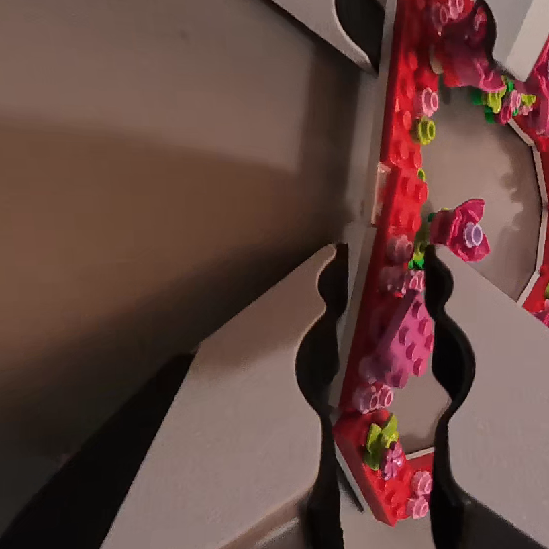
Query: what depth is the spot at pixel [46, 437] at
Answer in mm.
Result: 109 mm.
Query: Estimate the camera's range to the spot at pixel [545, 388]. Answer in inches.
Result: 3.1 in.
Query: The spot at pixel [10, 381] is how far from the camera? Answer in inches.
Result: 4.1 in.
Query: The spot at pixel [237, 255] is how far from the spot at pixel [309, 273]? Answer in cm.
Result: 2.2 cm.
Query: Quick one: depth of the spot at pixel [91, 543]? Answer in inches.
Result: 2.8 in.
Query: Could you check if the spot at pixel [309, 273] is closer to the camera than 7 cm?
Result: No.
